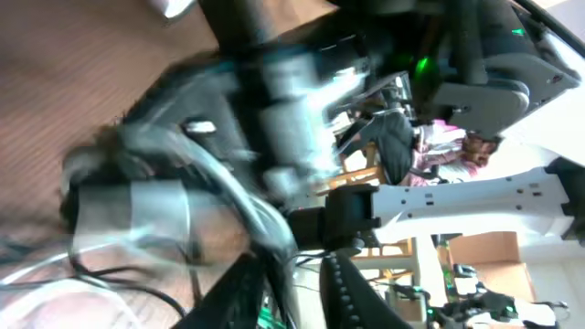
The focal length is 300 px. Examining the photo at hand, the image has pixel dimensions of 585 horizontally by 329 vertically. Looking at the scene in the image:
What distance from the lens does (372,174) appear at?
6.551 feet

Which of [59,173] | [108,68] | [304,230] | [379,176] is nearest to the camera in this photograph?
[59,173]

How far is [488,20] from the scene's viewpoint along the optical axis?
16.4 centimetres

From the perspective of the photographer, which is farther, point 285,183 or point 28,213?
point 28,213

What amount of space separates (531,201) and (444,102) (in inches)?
9.03

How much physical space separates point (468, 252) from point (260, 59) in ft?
11.631

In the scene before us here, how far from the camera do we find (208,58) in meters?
0.123

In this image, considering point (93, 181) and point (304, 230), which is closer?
point (93, 181)

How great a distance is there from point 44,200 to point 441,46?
0.944 ft

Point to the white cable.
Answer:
[239, 203]

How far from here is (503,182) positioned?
329 millimetres

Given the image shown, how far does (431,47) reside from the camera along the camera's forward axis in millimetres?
162

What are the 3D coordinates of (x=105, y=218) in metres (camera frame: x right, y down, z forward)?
(-0.082, 0.024, 0.128)

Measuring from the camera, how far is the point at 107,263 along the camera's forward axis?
0.249 meters

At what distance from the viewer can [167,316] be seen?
0.943 ft

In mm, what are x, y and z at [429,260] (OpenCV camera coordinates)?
(872, 618, 1918)

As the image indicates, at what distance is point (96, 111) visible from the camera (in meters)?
0.269

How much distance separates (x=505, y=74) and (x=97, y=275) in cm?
32.0
